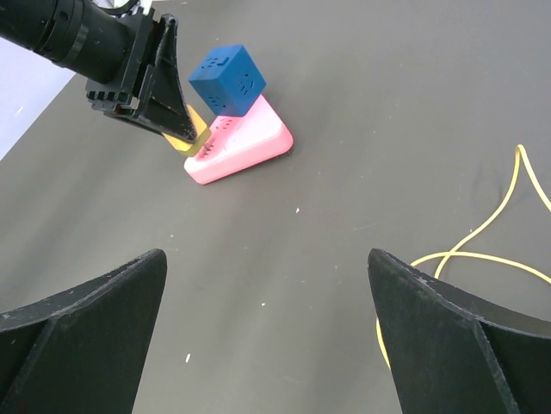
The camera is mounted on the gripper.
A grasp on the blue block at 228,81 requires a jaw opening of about 7.5 centimeters.
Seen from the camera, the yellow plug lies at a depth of 38.3 centimeters.
